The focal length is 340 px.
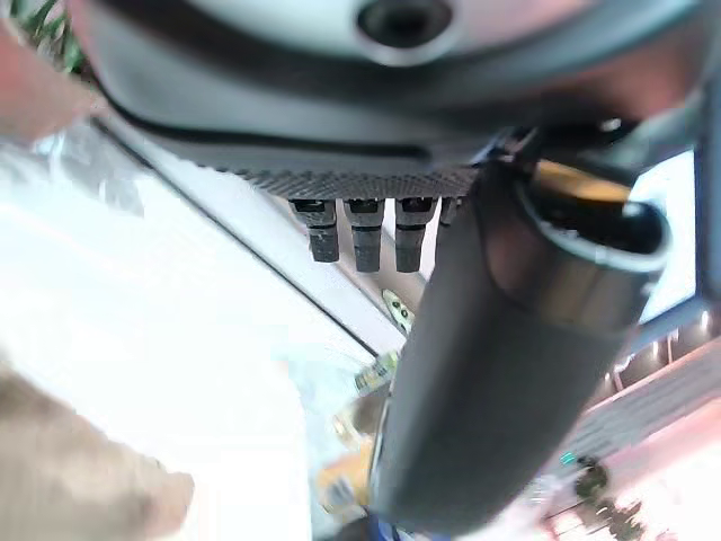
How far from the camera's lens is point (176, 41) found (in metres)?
0.042

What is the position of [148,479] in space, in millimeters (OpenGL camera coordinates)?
(-140, -119, -207)

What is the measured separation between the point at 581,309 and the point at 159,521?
0.262 metres

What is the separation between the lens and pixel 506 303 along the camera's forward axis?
55mm

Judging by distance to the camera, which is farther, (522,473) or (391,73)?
(522,473)

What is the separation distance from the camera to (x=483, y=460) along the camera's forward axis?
7.1 cm

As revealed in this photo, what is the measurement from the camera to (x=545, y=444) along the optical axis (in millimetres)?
68

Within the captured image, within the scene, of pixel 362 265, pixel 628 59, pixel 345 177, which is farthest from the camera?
pixel 362 265

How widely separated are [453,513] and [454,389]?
1.47 inches

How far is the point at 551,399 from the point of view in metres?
0.061

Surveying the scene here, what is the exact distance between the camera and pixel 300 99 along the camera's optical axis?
4.8 centimetres

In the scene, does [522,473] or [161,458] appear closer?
[522,473]

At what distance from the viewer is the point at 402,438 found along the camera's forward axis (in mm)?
78

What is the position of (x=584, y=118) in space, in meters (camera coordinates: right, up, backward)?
(0.030, 0.024, -0.049)

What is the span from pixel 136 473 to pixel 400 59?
26.0 centimetres

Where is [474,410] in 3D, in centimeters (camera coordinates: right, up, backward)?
(1.9, -2.4, -6.6)

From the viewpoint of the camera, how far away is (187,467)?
265 mm

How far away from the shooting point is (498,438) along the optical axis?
6.8 centimetres

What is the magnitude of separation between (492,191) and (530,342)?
0.025m

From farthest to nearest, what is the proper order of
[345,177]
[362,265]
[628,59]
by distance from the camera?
1. [362,265]
2. [345,177]
3. [628,59]

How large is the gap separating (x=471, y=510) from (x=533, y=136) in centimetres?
8.0

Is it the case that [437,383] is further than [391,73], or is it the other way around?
[437,383]

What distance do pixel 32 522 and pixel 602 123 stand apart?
263 mm
